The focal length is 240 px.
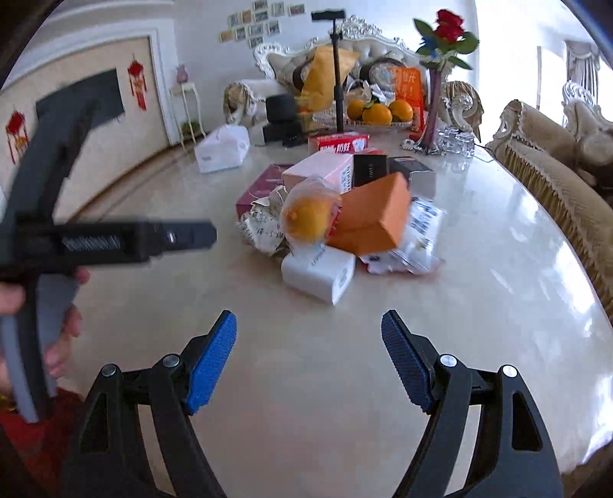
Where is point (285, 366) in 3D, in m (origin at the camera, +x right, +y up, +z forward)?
(-0.016, -0.073, 0.137)

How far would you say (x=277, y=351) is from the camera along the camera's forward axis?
0.14 metres

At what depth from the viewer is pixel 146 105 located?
2.15 meters

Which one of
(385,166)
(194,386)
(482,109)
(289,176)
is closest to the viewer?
(194,386)

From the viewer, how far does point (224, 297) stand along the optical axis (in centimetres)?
18.2

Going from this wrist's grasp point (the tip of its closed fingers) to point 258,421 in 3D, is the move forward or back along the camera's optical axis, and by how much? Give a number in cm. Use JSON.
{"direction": "back", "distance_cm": 2.1}

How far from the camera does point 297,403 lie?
11.7 cm

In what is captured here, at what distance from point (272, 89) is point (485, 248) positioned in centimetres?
180.3

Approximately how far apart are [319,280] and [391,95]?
904 mm

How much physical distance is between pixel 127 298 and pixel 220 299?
0.368ft

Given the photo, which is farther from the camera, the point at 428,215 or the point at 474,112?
the point at 474,112

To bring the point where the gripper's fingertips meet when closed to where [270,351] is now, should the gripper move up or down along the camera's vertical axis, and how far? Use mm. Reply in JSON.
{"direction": "down", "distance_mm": 30}

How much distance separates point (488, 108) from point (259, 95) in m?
1.56

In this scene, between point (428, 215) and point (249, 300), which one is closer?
point (249, 300)

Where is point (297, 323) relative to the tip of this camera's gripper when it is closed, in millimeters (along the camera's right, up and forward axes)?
(-11, -14, 31)

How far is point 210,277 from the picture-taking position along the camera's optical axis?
20.0 cm

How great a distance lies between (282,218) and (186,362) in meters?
0.12

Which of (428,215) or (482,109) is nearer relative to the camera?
(428,215)

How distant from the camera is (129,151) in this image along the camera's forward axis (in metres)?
2.19

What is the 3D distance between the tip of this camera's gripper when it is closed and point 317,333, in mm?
31

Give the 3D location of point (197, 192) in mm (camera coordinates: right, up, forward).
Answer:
(-188, 99, 350)

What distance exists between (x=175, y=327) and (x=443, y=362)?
0.18 meters

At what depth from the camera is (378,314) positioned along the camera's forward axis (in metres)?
0.16

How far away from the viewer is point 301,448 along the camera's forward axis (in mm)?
95

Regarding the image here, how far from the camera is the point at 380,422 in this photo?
0.338 feet

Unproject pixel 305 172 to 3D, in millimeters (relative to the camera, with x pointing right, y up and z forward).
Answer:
(-5, 72, 206)

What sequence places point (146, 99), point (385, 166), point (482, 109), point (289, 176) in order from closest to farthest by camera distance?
point (289, 176)
point (385, 166)
point (482, 109)
point (146, 99)
